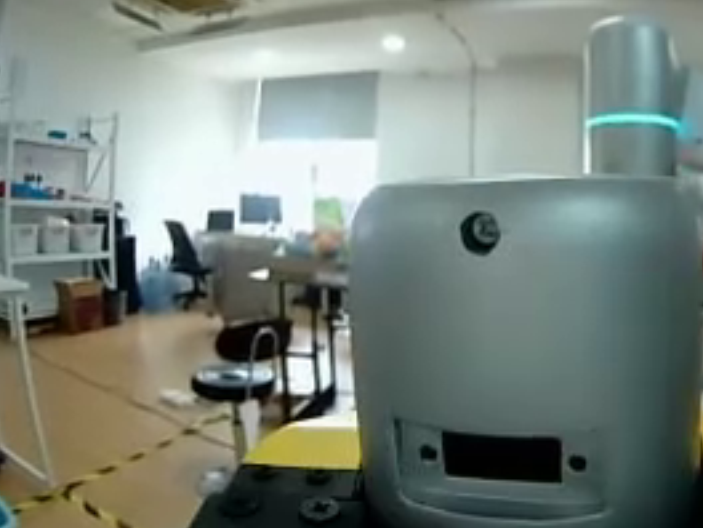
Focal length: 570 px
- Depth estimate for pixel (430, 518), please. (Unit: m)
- 0.07 metres
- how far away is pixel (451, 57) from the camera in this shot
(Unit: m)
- 4.85 metres
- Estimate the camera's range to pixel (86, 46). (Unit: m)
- 4.52 metres
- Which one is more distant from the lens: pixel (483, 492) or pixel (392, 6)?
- pixel (392, 6)
